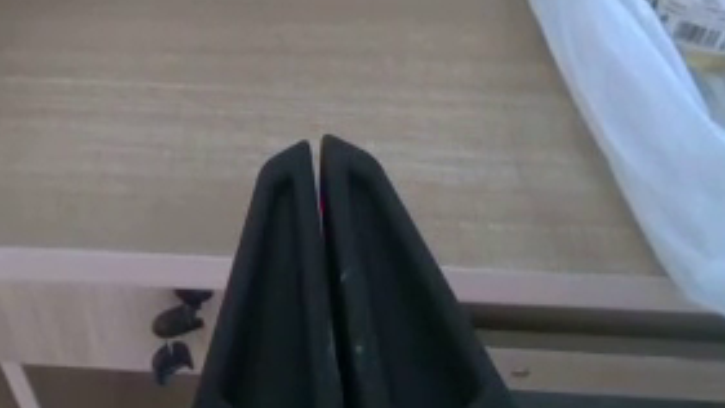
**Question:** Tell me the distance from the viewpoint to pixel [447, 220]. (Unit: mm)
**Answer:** about 456 mm

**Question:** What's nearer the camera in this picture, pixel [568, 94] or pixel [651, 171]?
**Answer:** pixel [651, 171]

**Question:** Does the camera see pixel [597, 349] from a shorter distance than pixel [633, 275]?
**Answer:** no

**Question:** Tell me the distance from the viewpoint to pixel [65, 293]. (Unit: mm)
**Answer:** about 457 mm

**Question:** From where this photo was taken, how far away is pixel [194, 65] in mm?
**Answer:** about 511 mm

